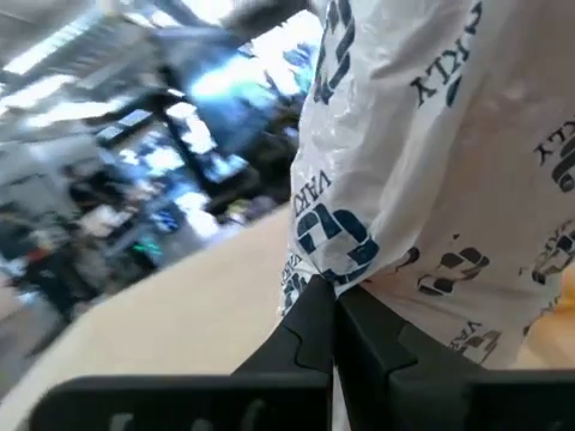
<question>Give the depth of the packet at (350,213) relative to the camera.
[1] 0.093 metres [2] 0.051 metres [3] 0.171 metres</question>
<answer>[1] 0.093 metres</answer>
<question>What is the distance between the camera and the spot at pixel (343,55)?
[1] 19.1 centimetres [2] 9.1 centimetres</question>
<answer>[2] 9.1 centimetres</answer>
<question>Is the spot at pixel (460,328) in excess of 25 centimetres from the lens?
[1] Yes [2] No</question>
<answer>[2] No</answer>
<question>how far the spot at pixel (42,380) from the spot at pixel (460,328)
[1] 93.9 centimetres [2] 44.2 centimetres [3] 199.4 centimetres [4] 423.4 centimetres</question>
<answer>[2] 44.2 centimetres</answer>
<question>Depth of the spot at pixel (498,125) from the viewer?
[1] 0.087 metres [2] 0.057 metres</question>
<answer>[1] 0.087 metres</answer>
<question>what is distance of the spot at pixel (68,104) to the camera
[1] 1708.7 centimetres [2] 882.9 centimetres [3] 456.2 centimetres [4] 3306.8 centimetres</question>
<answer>[3] 456.2 centimetres</answer>
